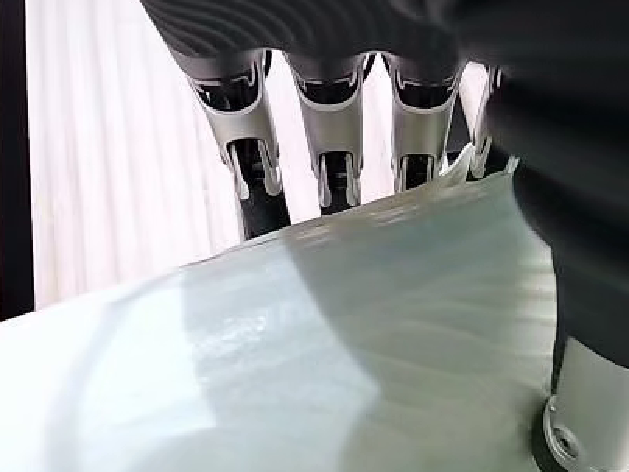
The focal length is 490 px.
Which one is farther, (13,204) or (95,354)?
(13,204)

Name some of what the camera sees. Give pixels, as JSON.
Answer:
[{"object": "stem", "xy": [257, 398]}]

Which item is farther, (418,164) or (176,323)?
(418,164)

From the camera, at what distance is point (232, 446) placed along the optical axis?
0.100 meters

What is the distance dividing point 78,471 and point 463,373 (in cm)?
8.4

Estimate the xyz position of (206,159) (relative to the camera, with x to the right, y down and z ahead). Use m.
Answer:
(-0.034, -0.024, 0.171)

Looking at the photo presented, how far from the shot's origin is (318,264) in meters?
0.115

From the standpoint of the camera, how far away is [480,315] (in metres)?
0.103

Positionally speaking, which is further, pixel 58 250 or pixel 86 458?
pixel 58 250

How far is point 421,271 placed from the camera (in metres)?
0.109

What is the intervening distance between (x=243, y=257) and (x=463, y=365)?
0.200ft

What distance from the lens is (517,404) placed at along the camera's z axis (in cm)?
9.7

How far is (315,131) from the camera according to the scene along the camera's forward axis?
0.446ft

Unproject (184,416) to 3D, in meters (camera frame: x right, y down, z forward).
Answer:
(-0.028, 0.039, 0.104)

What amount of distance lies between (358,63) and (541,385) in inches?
3.14

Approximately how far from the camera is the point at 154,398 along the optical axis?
10.6 cm

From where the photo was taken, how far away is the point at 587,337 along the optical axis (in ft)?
0.194

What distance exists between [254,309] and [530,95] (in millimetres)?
78
